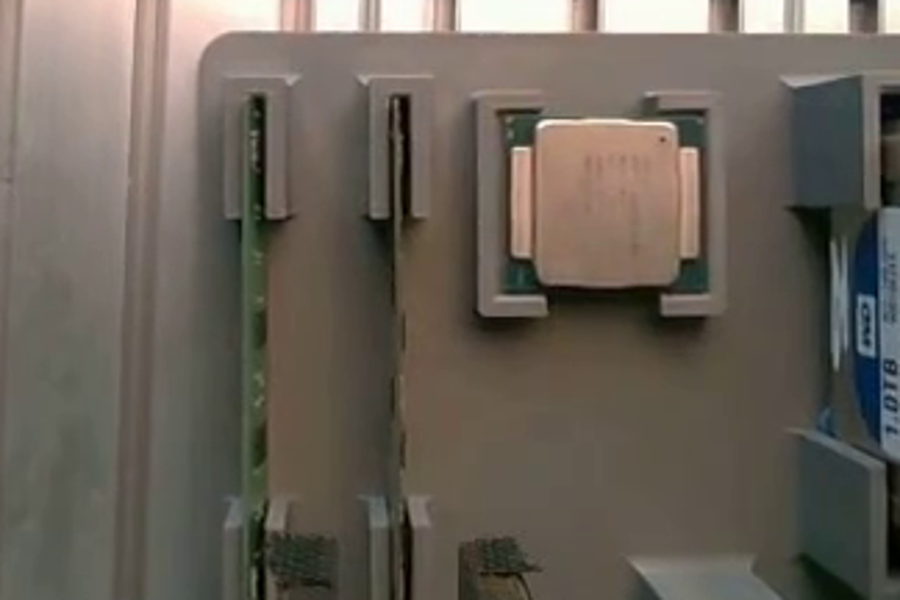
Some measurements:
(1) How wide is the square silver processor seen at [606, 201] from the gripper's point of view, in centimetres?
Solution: 3.8
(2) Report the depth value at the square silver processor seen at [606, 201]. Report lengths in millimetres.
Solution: 281
